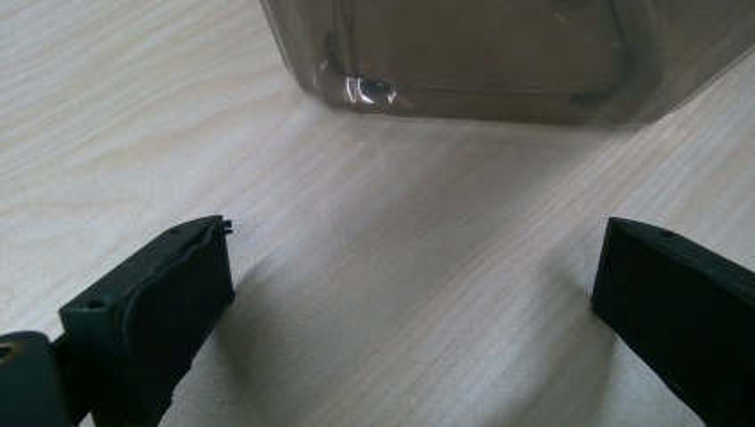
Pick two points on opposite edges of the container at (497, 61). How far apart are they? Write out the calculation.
Physical size ≈ 15.4 cm
Edge pixels: (285, 64), (727, 64)
Apparent size = 727 − 285 = 442 px
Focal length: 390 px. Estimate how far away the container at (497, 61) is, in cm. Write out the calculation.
Depth = focal length × physical size ÷ apparent size = 390 × 15.4 ÷ 442 = 13.6 cm
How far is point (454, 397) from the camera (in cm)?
8.9
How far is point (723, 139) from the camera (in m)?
0.121
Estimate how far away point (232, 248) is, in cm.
10.5
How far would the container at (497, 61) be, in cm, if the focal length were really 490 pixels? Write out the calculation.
Depth = focal length × physical size ÷ apparent size = 490 × 15.4 ÷ 442 = 17.1 cm
